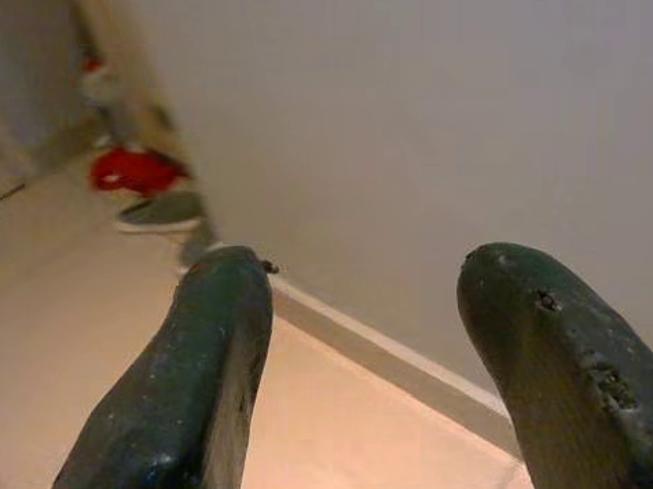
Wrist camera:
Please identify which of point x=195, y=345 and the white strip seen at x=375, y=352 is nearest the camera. Point x=195, y=345 sits closer.
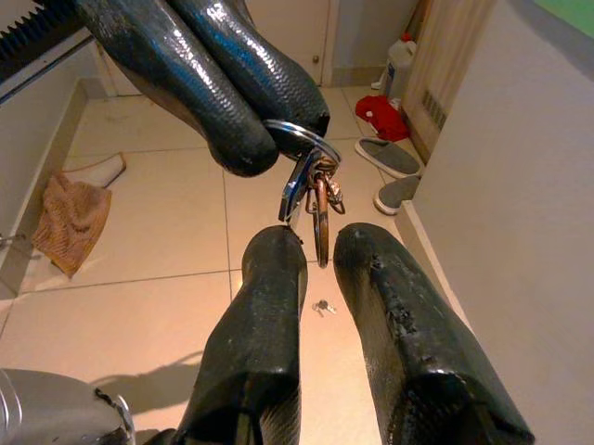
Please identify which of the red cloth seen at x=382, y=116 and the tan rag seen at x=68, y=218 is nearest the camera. The tan rag sits closer.
